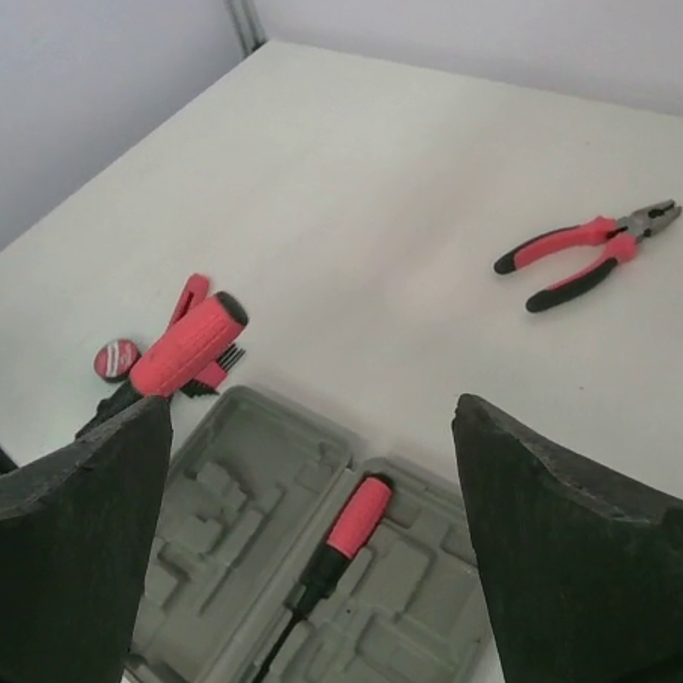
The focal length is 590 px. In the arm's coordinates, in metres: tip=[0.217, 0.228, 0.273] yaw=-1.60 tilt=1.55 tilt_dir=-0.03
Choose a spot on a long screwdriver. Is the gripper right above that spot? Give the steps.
Long screwdriver: pixel (362, 513)
Going straight down, the gripper lands at: (409, 622)
Offset right in the image ≈ -0.023 m
Offset up in the image ≈ 0.065 m
Image right, in the arm's axes = (cos(yaw), sin(yaw)) = (cos(-1.60), sin(-1.60)) = (-0.029, -1.000)
Image up, in the arm's axes = (-sin(yaw), cos(yaw)) = (1.000, -0.029)
Move = offset right * image right + offset up * image up = -0.023 * (-0.029, -1.000) + 0.065 * (1.000, -0.029) = (0.066, 0.021) m
Target = tip + move = (0.217, 0.228) + (0.066, 0.021) = (0.283, 0.249) m
Length of the move = sqrt(0.066^2 + 0.021^2) = 0.069 m
Lined up (within 0.02 m)? 0.069 >= 0.02, so no
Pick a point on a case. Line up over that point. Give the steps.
Case: pixel (261, 481)
Going straight down, the gripper lands at: (409, 622)
Offset right in the image ≈ -0.099 m
Offset up in the image ≈ 0.103 m
Image right, in the arm's axes = (cos(yaw), sin(yaw)) = (cos(-1.60), sin(-1.60)) = (-0.029, -1.000)
Image up, in the arm's axes = (-sin(yaw), cos(yaw)) = (1.000, -0.029)
Move = offset right * image right + offset up * image up = -0.099 * (-0.029, -1.000) + 0.103 * (1.000, -0.029) = (0.106, 0.096) m
Target = tip + move = (0.217, 0.228) + (0.106, 0.096) = (0.323, 0.324) m
Length of the move = sqrt(0.106^2 + 0.096^2) = 0.143 m
Lined up to begin with (within 0.02 m)? 0.143 >= 0.02, so no
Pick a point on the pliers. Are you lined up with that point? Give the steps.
Pliers: pixel (620, 234)
Going straight down, the gripper lands at: (409, 622)
Offset right in the image ≈ 0.204 m
Offset up in the image ≈ 0.282 m
Image right, in the arm's axes = (cos(yaw), sin(yaw)) = (cos(-1.60), sin(-1.60)) = (-0.029, -1.000)
Image up, in the arm's axes = (-sin(yaw), cos(yaw)) = (1.000, -0.029)
Move = offset right * image right + offset up * image up = 0.204 * (-0.029, -1.000) + 0.282 * (1.000, -0.029) = (0.276, -0.212) m
Target = tip + move = (0.217, 0.228) + (0.276, -0.212) = (0.493, 0.016) m
Length of the move = sqrt(0.276^2 + (-0.212)^2) = 0.348 m
Lined up (within 0.02 m)? 0.348 >= 0.02, so no
